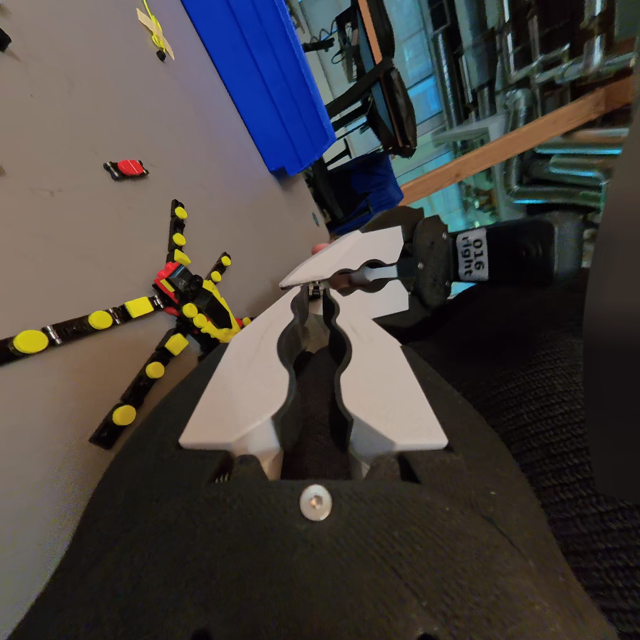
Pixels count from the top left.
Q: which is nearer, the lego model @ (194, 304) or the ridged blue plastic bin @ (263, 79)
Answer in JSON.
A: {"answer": "lego model"}
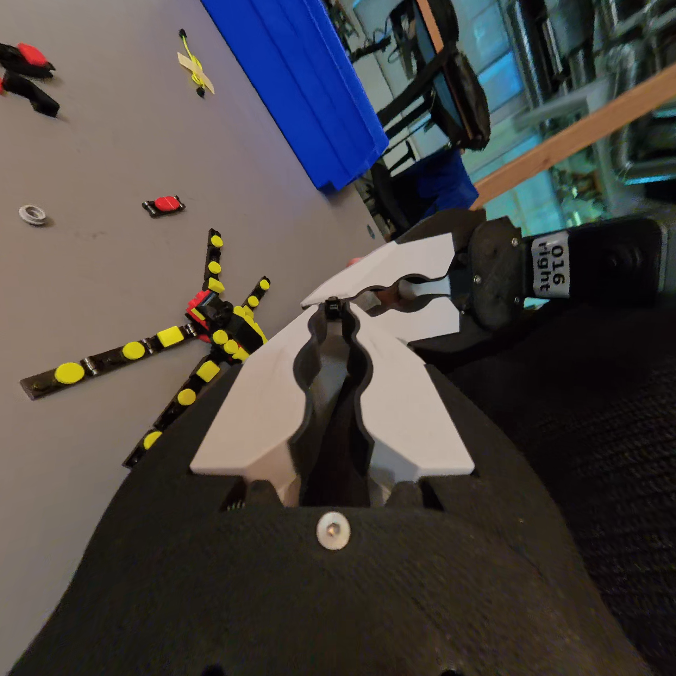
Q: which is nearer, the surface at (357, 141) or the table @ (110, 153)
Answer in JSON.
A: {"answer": "table @ (110, 153)"}
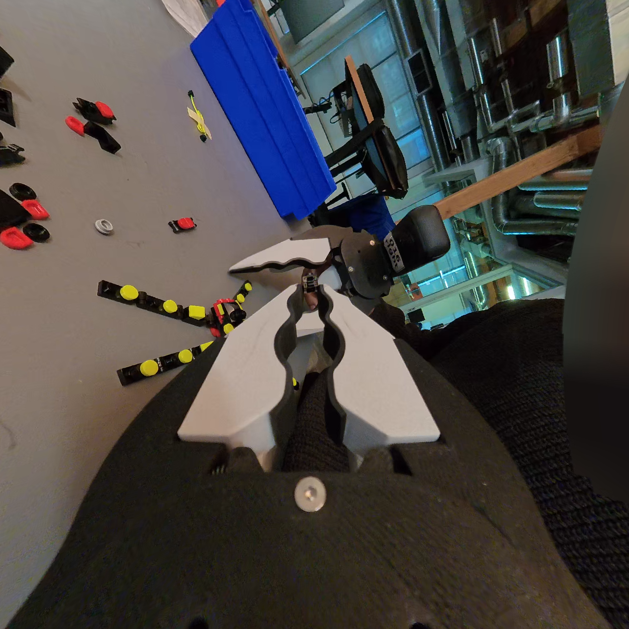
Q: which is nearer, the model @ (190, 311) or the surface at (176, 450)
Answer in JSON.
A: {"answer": "surface at (176, 450)"}
